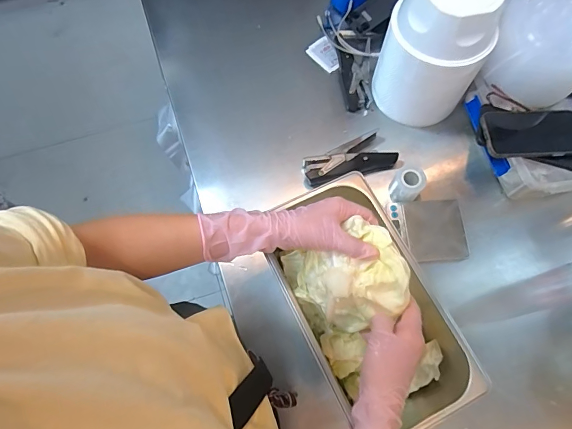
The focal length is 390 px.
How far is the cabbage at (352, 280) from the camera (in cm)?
47.2
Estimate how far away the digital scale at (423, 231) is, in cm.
65.6
